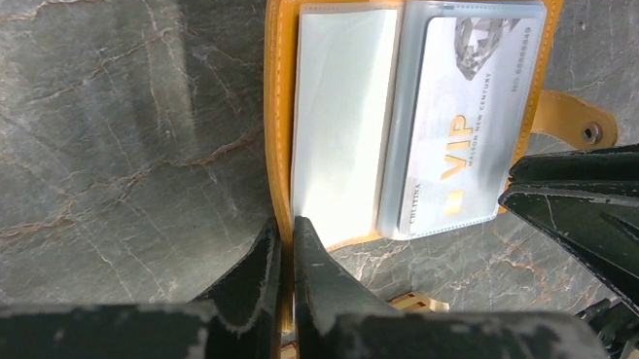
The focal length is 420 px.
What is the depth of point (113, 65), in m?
0.12
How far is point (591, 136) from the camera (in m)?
0.18
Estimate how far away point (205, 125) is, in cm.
13.5
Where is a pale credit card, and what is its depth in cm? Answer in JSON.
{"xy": [479, 48], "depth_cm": 15.7}
